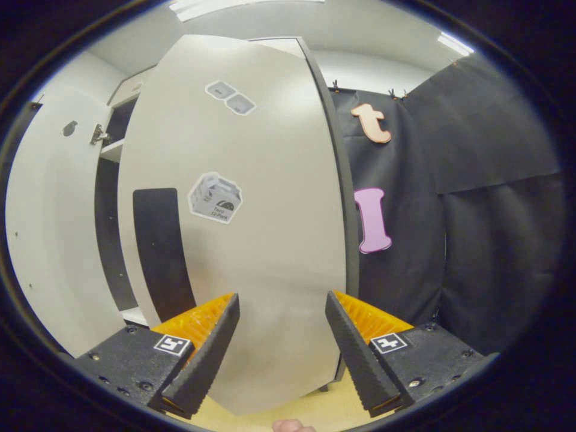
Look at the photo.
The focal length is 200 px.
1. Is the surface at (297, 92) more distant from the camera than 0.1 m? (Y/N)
Y
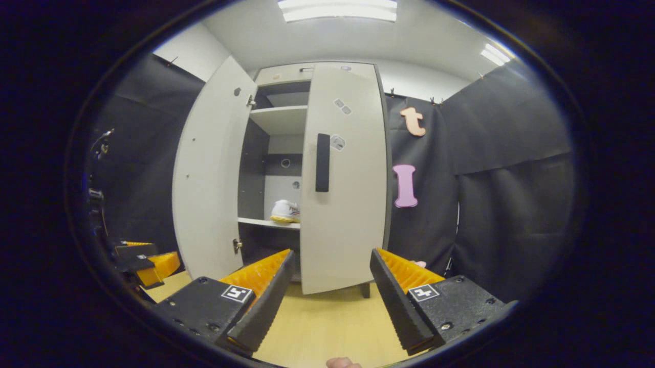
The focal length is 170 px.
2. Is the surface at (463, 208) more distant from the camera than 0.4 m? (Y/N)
Y
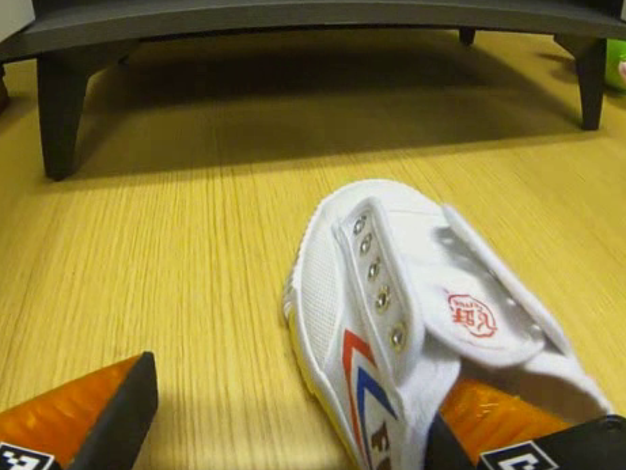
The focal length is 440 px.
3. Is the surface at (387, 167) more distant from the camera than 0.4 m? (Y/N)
N
